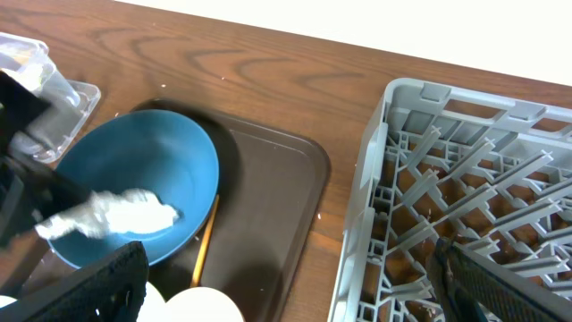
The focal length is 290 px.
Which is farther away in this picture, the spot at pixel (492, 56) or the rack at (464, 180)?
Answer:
The spot at pixel (492, 56) is the farther one.
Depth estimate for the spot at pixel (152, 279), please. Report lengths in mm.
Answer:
326 millimeters.
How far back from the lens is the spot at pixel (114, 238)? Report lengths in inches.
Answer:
13.6 inches.
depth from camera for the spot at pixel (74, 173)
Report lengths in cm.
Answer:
35.4 centimeters from the camera.
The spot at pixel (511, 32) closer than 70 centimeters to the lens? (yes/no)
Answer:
Yes.
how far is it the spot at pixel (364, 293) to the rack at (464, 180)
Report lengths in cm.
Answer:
~19.1 centimeters
